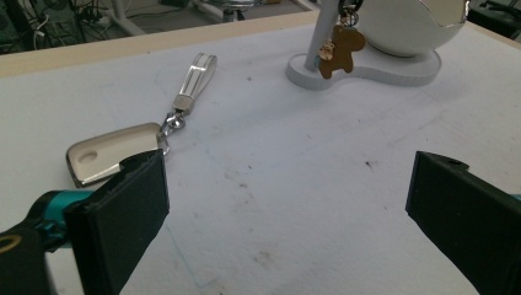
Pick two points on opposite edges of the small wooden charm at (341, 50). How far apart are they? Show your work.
Physical size ~ 5.4 cm
Opposite edges: (328, 78), (352, 28)
Apparent size = sqrt((352 - 328)**2 + (78 - 28)**2) = 55 px
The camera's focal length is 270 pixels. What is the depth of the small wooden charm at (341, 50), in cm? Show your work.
Depth = focal length * physical size / apparent size = 270 * 5.4 / 55 = 26.5 cm
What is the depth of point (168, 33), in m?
0.39
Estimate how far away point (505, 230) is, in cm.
6.1
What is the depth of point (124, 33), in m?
1.51
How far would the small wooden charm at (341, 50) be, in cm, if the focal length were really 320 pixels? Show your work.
Depth = focal length * physical size / apparent size = 320 * 5.4 / 55 = 31.4 cm
